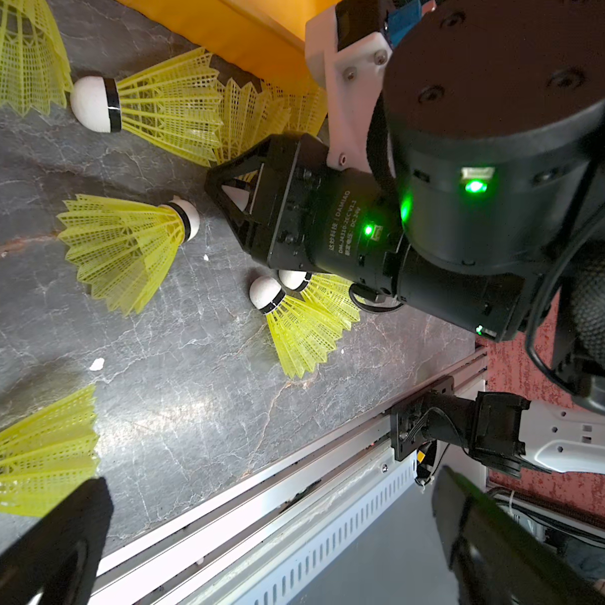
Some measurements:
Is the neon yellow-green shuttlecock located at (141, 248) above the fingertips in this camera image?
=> yes
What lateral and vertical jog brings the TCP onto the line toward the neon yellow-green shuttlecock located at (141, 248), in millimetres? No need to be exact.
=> 68 millimeters to the left, then 31 millimeters up
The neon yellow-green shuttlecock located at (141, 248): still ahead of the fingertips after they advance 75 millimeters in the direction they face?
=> yes
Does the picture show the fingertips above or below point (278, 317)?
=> below
